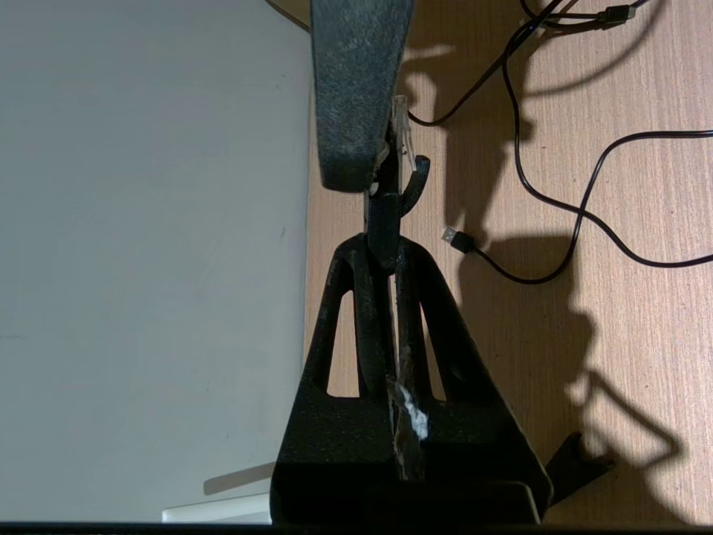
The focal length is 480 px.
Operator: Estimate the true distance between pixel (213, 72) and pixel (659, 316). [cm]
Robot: 45.6 centimetres
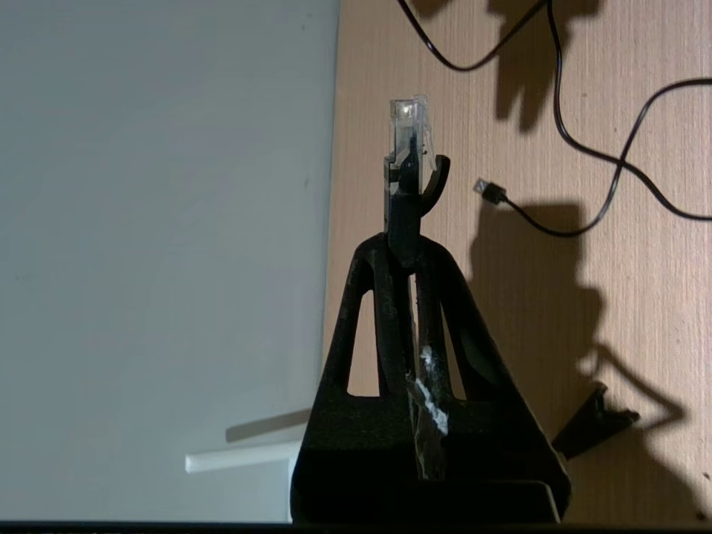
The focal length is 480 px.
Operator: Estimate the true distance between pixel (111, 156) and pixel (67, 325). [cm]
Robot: 13.1 centimetres
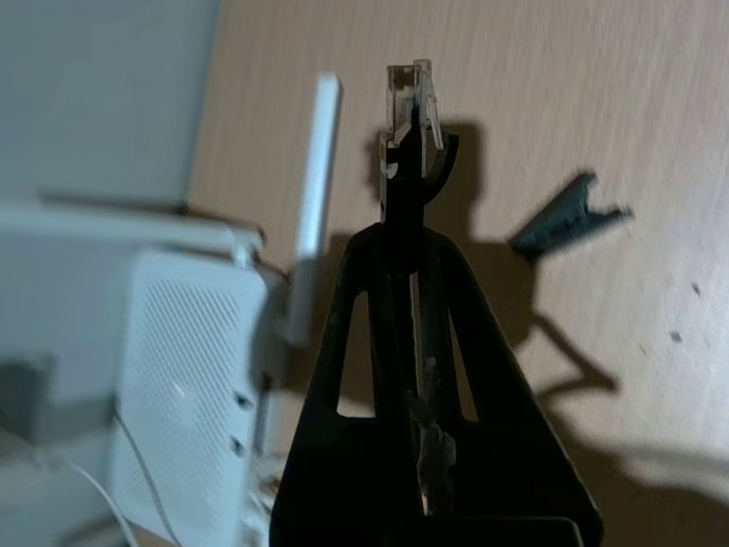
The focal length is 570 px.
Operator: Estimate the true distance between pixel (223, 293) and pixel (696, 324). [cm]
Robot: 28.6 centimetres
